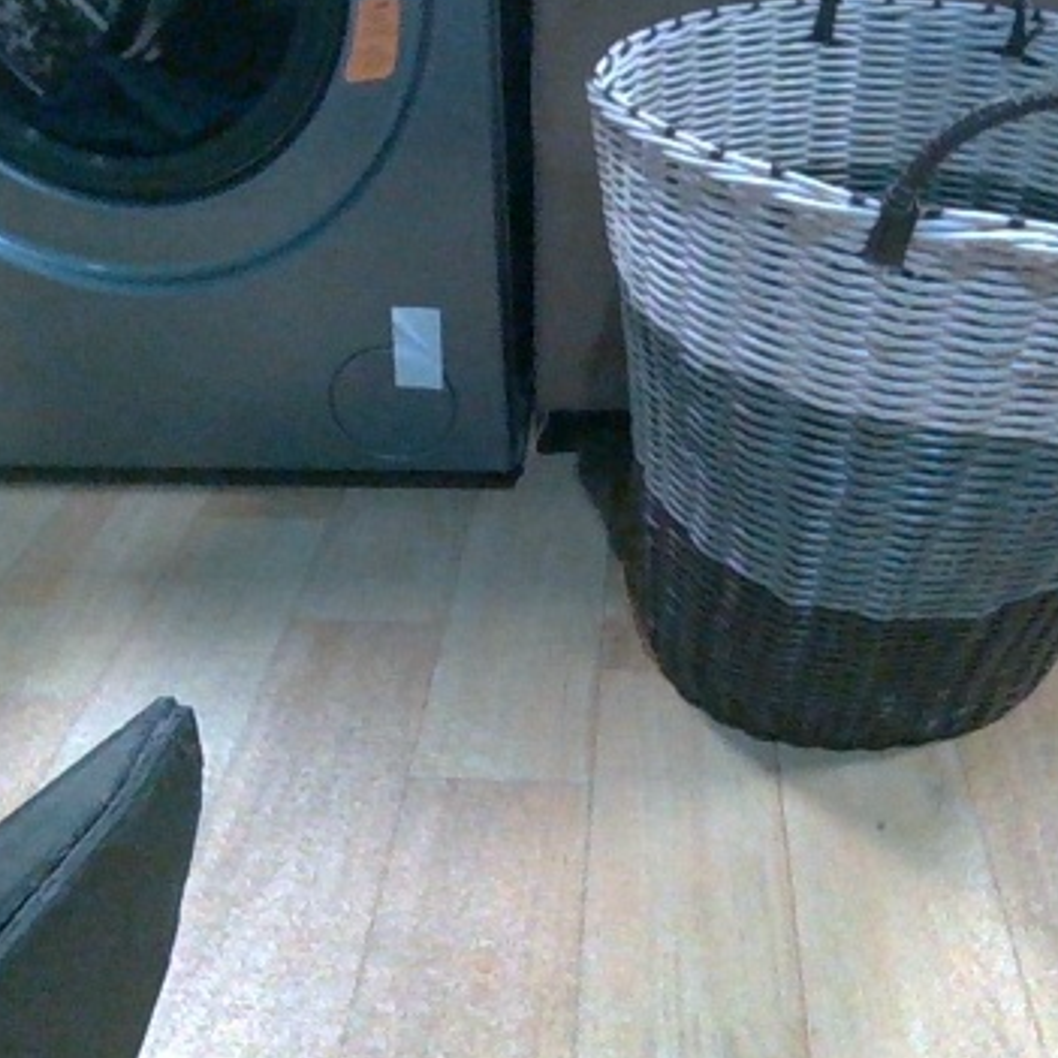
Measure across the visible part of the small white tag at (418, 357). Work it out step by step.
Physical span ≈ 6.5 cm
Edges: (416, 308), (420, 386)
Span in the image = √((420 - 416)² + (386 - 308)²) = 78 px
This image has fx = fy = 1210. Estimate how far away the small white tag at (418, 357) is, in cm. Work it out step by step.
Distance = focal length × physical span / span in the image = 1210 × 6.5 / 78 = 100.8 cm
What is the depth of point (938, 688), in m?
0.77
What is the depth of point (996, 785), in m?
0.78
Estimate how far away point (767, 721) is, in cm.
81.2
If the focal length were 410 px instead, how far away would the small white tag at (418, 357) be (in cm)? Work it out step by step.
Distance = focal length × physical span / span in the image = 410 × 6.5 / 78 = 34.2 cm
